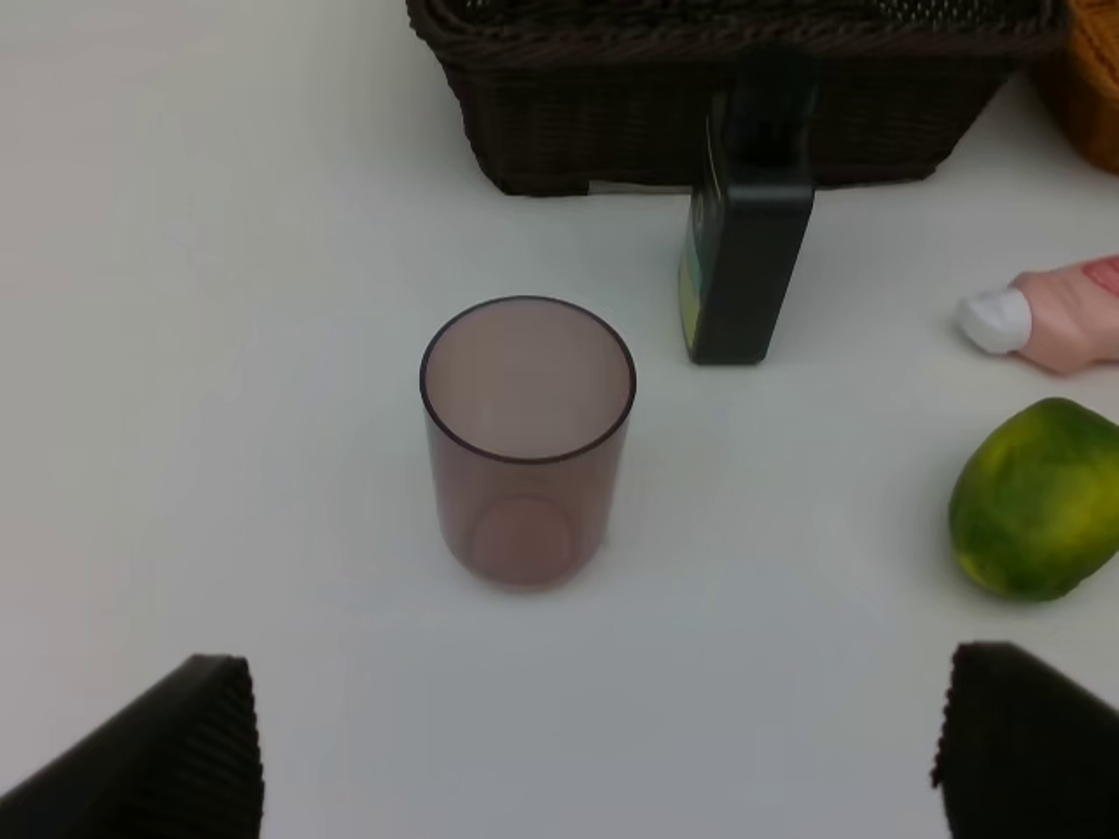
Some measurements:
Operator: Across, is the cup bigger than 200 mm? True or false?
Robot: False.
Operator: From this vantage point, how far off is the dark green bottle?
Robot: 429 mm.
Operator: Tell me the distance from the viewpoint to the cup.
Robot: 405 mm.
